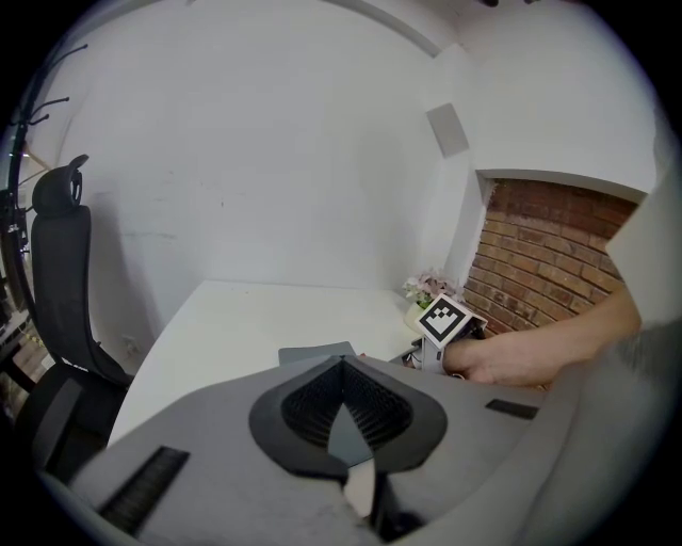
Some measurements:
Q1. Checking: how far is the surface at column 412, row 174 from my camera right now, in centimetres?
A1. Roughly 62.4 cm from the viewpoint.

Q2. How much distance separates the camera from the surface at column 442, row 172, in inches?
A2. Roughly 25.8 in from the viewpoint.

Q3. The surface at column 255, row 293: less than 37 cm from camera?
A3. no

